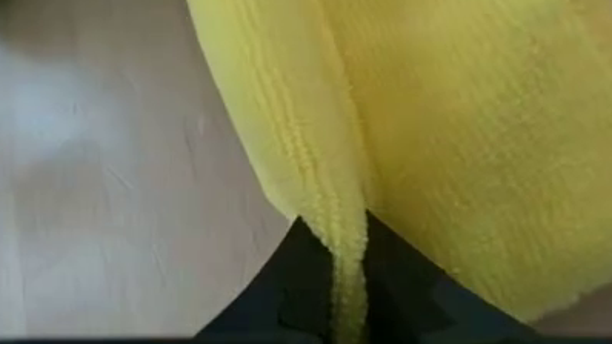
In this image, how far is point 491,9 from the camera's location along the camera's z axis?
0.111m

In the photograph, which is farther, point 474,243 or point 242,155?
point 242,155

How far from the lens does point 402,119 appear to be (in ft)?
0.377

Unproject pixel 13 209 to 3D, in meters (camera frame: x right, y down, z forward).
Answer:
(-0.107, 0.014, 0.182)

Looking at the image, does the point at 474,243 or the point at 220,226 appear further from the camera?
the point at 220,226

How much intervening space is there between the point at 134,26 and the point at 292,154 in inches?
4.05

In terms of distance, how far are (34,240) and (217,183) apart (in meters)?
0.081

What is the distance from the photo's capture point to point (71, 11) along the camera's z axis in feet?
0.633

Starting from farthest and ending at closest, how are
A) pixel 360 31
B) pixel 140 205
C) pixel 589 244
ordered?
pixel 140 205, pixel 360 31, pixel 589 244

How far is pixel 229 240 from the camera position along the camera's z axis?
0.129 meters

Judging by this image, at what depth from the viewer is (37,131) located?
0.186 metres

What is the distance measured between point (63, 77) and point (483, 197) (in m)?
0.157

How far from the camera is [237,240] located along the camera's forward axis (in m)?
0.128

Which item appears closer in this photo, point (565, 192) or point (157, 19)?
point (565, 192)

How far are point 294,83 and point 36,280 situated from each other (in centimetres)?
12.1

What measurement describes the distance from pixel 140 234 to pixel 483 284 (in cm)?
9.5

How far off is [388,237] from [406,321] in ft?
0.084

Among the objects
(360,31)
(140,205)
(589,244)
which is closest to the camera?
(589,244)

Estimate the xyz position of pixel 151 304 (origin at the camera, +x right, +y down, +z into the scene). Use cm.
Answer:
(-4.2, 3.6, 13.8)

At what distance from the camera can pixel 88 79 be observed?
17.7 centimetres

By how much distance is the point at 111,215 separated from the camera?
0.508 feet

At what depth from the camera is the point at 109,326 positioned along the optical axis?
145 mm

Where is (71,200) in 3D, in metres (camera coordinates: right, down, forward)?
(-0.078, 0.009, 0.166)
